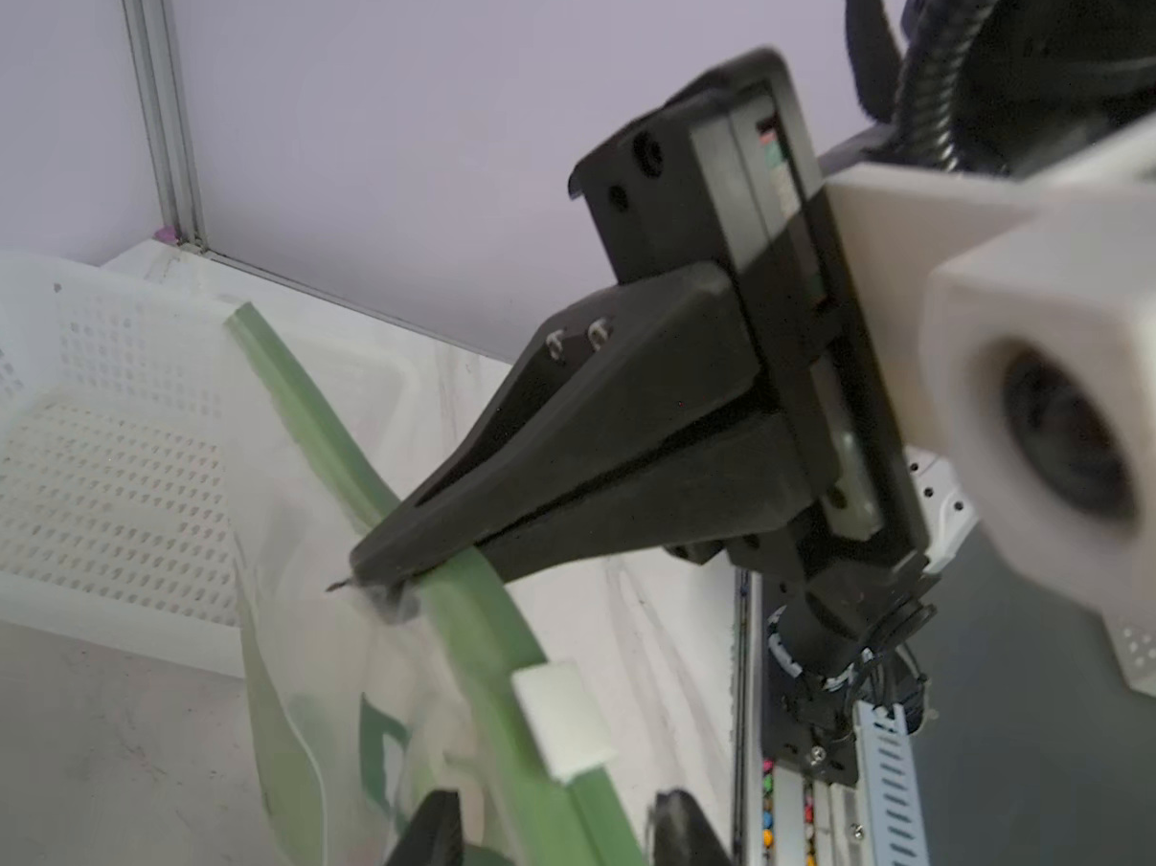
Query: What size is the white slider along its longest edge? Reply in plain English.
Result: Somewhere around 15 millimeters.
